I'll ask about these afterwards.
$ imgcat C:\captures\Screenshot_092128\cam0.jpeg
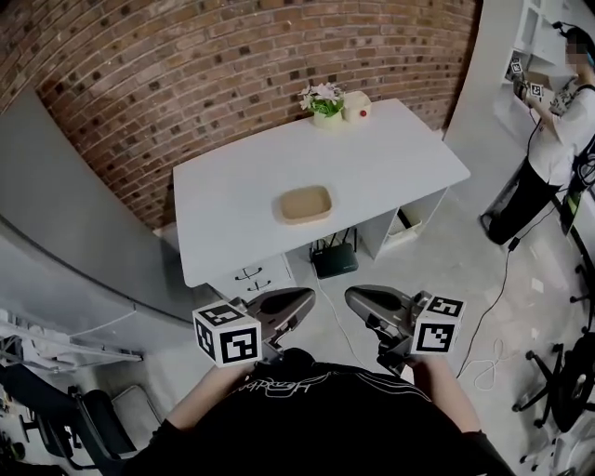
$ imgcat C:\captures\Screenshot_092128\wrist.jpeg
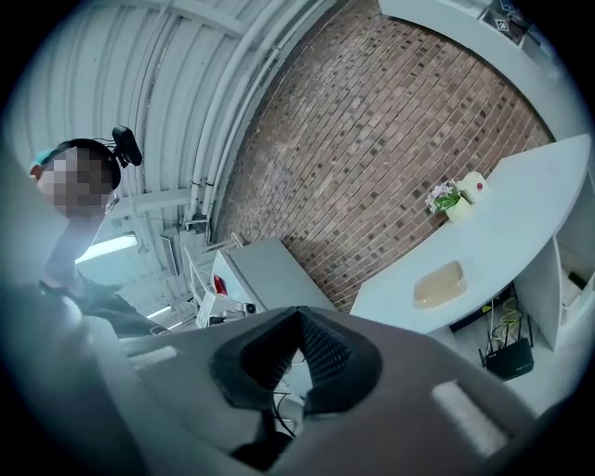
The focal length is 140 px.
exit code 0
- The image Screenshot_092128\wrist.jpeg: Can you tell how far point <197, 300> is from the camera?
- 66.1 in
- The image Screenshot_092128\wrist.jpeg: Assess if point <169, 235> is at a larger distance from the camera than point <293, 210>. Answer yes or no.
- yes
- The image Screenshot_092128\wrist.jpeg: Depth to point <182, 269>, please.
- 90.4 in
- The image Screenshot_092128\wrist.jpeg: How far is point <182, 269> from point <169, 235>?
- 40.8 in
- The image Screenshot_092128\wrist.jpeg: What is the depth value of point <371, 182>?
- 29.7 in
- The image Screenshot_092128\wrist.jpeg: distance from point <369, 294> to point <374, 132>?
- 37.2 in
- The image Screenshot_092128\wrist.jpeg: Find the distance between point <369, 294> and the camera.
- 27.8 in
